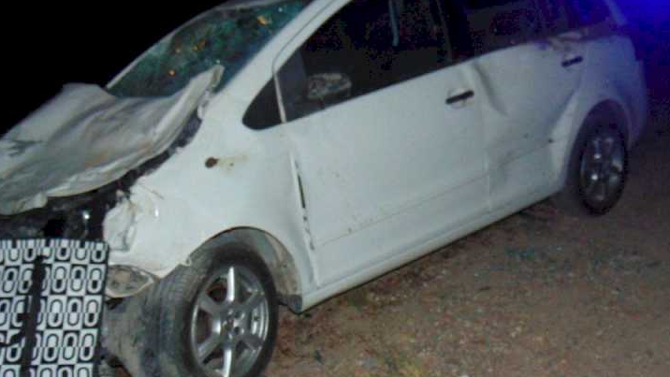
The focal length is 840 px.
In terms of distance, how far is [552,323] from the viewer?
4.21 metres

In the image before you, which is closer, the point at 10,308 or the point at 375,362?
the point at 10,308

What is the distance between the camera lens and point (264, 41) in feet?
12.8

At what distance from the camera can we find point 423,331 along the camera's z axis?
425 centimetres

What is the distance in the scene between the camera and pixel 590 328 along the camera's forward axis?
13.5 ft

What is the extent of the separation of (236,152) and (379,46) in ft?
3.47

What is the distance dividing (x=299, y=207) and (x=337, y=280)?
1.43 ft

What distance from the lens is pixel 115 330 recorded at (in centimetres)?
352

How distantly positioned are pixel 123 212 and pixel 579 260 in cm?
277

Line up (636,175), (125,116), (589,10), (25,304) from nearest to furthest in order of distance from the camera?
(25,304), (125,116), (589,10), (636,175)

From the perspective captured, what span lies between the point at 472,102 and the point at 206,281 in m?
1.77

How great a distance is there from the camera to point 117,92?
449 centimetres

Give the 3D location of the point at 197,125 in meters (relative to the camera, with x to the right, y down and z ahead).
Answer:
(-0.58, -0.26, 3.55)

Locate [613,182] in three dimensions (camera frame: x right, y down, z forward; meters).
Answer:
(1.82, -0.04, 5.50)

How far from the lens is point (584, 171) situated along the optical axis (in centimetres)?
528

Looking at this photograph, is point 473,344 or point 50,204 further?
point 473,344

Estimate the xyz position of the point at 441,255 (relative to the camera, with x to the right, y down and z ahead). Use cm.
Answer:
(65, 41, 514)

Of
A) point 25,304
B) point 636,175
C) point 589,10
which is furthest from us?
point 636,175

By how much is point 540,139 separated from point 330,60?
4.94 feet

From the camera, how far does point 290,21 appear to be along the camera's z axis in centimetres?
394

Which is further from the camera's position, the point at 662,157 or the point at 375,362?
the point at 662,157

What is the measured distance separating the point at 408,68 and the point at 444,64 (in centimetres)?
23

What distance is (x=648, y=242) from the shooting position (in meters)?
5.07
